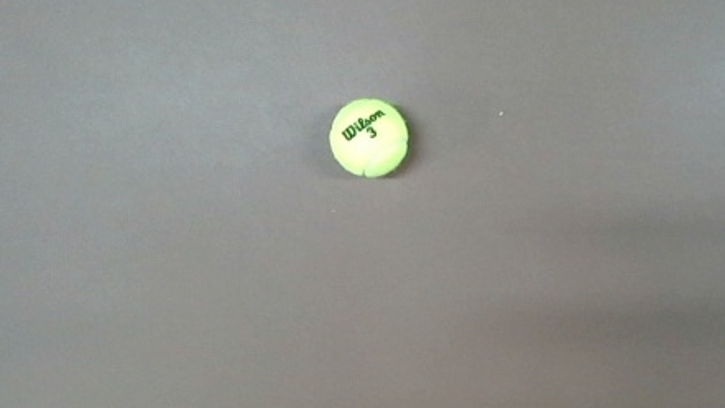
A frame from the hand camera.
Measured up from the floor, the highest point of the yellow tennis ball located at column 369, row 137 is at 6.1 cm.
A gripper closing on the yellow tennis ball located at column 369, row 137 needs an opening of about 6.7 cm.
